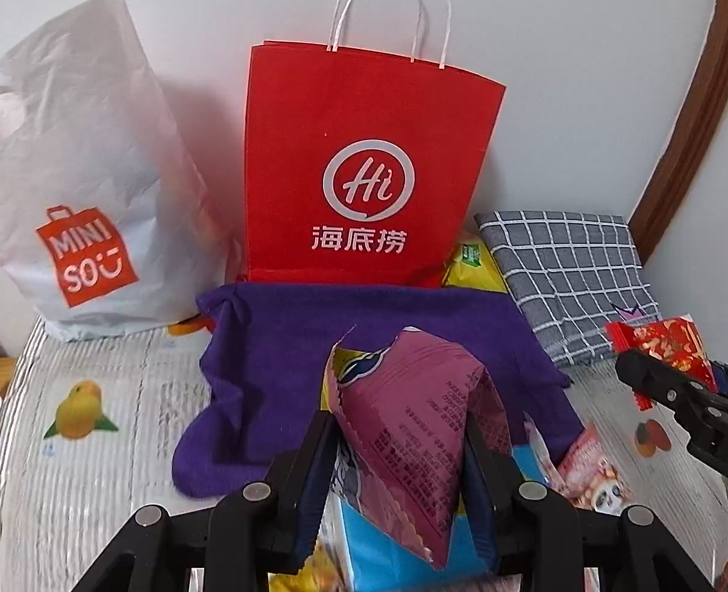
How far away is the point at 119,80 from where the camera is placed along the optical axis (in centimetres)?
18.8

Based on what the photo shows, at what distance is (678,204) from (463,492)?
0.740 m

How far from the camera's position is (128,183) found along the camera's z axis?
235 millimetres

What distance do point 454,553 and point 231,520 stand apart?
18.2 centimetres

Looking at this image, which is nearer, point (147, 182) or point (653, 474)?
point (147, 182)

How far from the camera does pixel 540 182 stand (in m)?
0.500

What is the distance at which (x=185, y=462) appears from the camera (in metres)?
0.227

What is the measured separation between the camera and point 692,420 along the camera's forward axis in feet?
0.315

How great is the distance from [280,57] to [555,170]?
0.433 meters

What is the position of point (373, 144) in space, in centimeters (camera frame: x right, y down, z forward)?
(0.6, -13.2, 30.4)

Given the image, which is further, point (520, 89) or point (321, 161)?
point (520, 89)

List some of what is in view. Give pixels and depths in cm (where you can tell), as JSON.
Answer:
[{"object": "purple pouch", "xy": [291, 355], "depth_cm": 35.5}, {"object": "pink snack packet", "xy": [424, 427]}, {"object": "red paper bag", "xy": [370, 168], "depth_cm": 31.9}]

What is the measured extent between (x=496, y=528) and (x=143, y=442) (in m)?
0.300

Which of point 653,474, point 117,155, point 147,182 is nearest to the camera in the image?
point 117,155

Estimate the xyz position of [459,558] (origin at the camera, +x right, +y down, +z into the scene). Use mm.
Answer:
(56, 159, 179)

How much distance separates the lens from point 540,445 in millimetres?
251

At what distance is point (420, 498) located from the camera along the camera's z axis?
8.8 cm

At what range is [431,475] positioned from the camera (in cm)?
9.0
